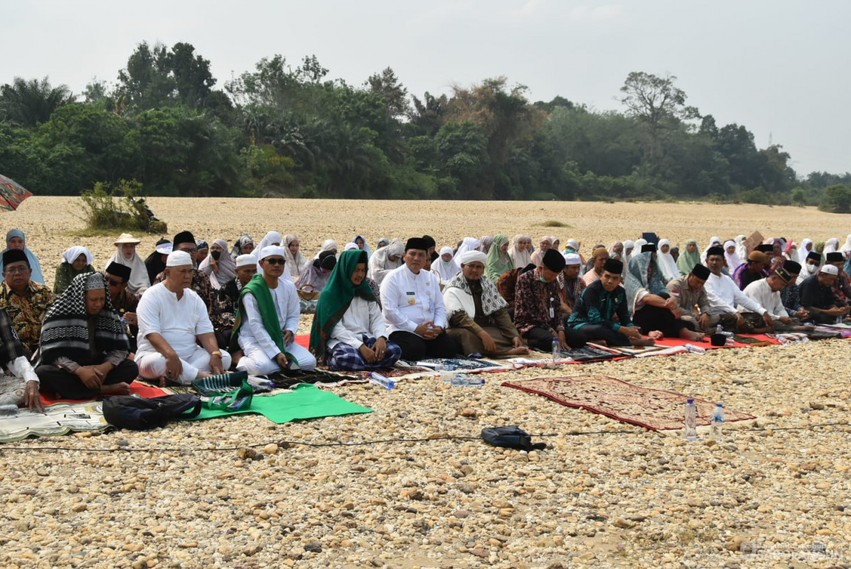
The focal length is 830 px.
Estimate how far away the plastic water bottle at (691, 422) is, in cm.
498.8
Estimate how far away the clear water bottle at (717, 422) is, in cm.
498.4
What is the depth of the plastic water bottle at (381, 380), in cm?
619.1
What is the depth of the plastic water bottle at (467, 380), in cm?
624.6
